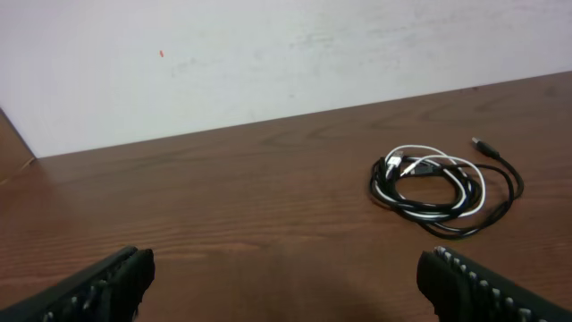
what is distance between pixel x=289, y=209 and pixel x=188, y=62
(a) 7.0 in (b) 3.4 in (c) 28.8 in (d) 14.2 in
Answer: (d)
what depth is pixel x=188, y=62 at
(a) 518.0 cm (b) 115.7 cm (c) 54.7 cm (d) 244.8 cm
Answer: (c)
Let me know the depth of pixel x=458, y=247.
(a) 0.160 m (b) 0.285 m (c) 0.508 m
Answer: (b)
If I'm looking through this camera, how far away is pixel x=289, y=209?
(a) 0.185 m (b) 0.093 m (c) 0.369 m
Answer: (c)
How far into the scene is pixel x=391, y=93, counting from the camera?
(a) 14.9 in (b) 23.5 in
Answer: (b)
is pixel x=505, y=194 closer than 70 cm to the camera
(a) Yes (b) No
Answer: (a)
